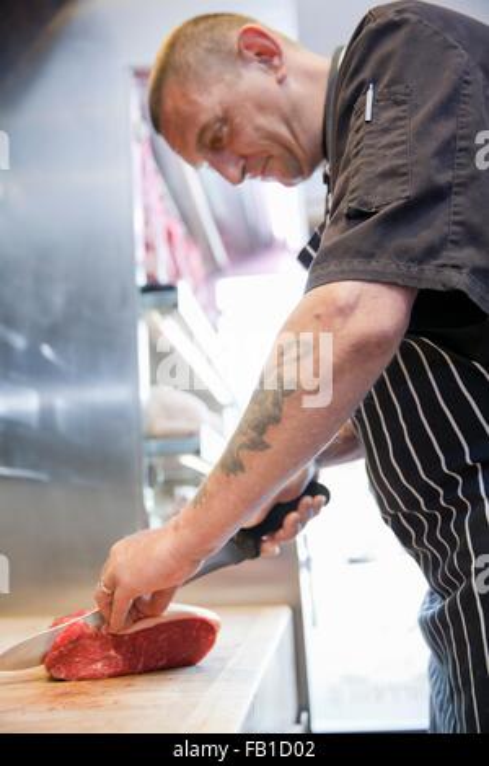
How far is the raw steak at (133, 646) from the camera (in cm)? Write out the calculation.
Edge pixels: (47, 653), (217, 637)
Real span ≈ 22.4 cm
Span in the image = √((217 − 47)² + (653 − 637)²) = 171 px
Focal length ≈ 870 px
Distance from the camera = focal length × real span / span in the image = 870 × 22.4 / 171 = 114.0 cm
